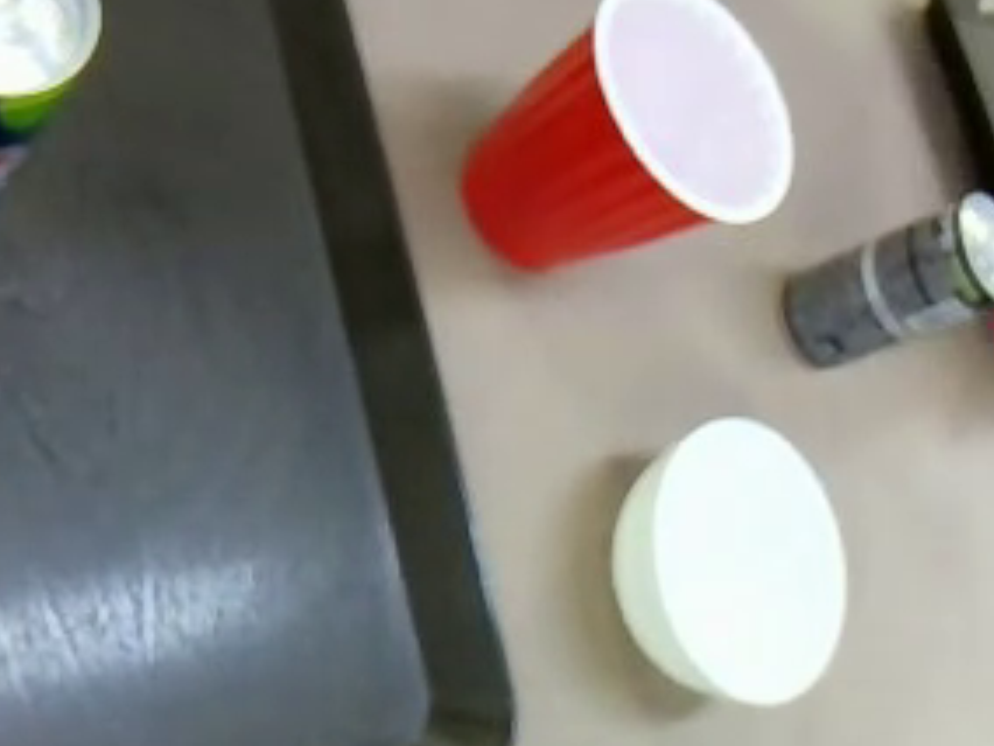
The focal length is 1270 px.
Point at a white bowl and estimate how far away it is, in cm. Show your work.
Location: (729, 565)
Endpoints: (729, 418), (729, 698)
Apparent span = 698 − 418 = 280 px
Physical span ≈ 11.8 cm
Distance from the camera = focal length × physical span ÷ apparent span = 1270 × 11.8 ÷ 280 = 53.5 cm
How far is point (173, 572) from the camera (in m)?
0.409
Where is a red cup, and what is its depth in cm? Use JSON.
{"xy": [652, 131], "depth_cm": 45.2}
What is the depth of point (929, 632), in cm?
63.6
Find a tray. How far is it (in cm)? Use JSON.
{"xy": [15, 565], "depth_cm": 38.0}
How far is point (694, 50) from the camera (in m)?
0.446
